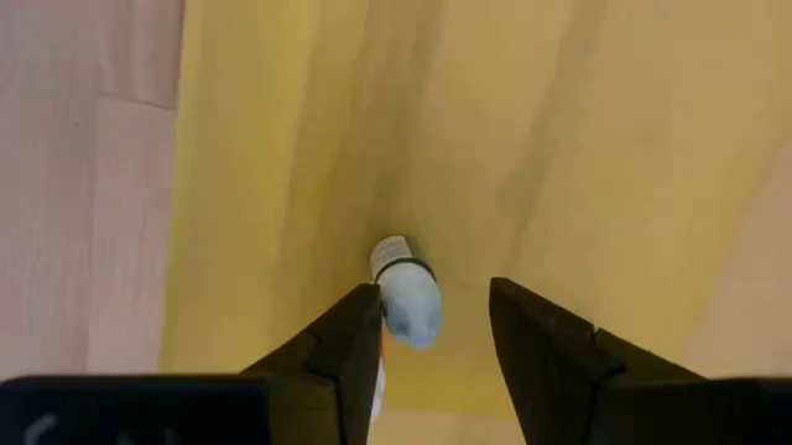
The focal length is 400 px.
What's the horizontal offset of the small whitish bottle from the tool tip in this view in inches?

Left by 0.4 in.

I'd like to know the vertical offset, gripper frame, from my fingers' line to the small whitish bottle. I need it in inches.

Up by 0.2 in.

